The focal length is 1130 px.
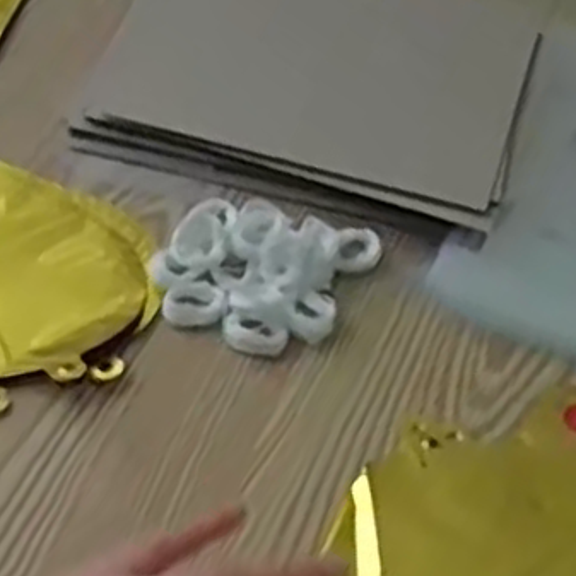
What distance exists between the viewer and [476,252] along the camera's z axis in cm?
54.1

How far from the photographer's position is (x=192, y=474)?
17.45 inches

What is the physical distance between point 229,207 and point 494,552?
0.672 feet

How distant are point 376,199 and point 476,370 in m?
0.107

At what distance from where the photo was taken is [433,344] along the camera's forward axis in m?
0.503

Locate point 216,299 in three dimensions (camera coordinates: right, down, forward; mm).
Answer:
(-32, 5, 500)

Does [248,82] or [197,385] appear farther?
[248,82]

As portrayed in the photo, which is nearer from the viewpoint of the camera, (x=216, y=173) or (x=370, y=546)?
(x=370, y=546)

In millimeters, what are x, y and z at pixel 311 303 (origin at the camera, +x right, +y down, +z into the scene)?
(10, 7, 503)

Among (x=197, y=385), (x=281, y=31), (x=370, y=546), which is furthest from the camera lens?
(x=281, y=31)

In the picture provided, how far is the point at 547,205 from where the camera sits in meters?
0.562

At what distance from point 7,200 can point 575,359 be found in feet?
0.888

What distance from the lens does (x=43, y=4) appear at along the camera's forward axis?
2.159 feet

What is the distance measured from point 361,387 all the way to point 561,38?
274 millimetres

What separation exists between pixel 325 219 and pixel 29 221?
0.461 feet

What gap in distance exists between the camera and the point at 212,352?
19.07 inches

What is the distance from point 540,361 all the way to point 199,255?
0.515ft

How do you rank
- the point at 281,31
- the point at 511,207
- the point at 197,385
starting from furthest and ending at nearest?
the point at 281,31, the point at 511,207, the point at 197,385

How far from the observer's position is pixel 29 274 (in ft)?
1.633

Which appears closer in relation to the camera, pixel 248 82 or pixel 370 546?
pixel 370 546

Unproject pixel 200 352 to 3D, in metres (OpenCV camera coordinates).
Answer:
(-0.038, 0.028, 0.484)

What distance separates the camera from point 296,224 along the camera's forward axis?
527 mm

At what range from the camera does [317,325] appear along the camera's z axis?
1.631 feet
